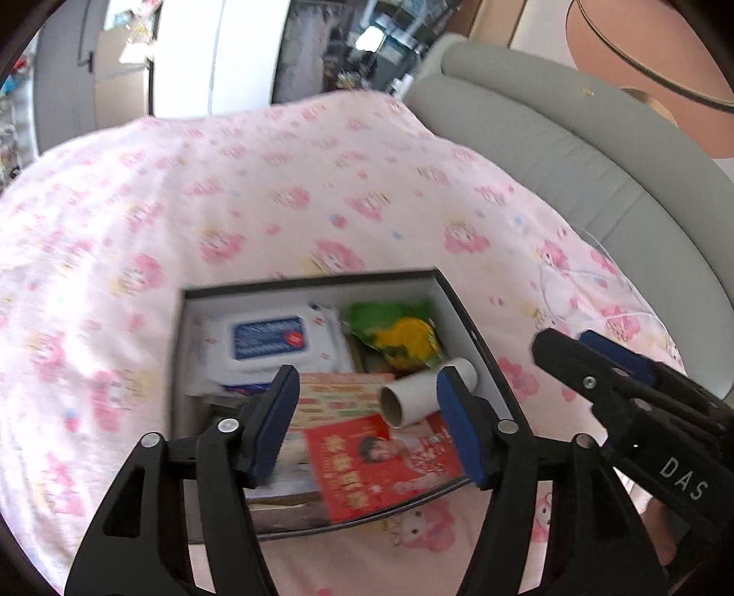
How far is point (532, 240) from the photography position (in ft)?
1.639

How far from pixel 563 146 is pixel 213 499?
82.8 centimetres

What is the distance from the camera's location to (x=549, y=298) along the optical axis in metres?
0.409

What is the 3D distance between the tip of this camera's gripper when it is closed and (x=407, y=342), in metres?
0.151

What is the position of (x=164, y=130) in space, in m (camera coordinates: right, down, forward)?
(-0.650, -0.541, 0.612)

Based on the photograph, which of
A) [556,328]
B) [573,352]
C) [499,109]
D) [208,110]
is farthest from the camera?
[208,110]

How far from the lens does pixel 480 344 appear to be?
10.73 inches

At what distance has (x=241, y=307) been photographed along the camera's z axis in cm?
28.0

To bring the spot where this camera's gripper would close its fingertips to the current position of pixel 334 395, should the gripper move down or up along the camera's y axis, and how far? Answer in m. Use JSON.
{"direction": "down", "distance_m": 0.054}

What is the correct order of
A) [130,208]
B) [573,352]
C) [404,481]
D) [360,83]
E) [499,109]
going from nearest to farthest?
[573,352] → [404,481] → [130,208] → [499,109] → [360,83]

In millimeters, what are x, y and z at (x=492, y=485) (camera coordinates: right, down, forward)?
(34, 50, 58)

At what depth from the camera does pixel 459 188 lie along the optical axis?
581 millimetres

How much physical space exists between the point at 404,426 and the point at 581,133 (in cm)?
79.6

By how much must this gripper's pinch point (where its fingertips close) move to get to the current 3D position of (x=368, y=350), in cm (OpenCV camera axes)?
(0.3, 2.5, 19.1)

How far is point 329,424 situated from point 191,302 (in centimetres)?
18.6

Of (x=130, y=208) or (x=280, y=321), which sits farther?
(x=130, y=208)

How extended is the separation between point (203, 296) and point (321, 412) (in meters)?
0.168

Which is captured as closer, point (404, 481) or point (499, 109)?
point (404, 481)

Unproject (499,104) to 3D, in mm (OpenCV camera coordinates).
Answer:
(429, -621, 666)

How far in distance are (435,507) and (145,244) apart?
57.1 cm

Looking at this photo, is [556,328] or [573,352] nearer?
[573,352]

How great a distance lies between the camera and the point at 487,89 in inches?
28.50

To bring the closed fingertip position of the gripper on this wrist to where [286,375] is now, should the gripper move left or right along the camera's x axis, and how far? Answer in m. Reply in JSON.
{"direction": "left", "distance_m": 0.032}

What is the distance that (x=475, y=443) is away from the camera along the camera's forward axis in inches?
2.74

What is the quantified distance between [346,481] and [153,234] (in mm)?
485

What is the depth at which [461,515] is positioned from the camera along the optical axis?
0.229 m

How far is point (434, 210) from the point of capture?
516 millimetres
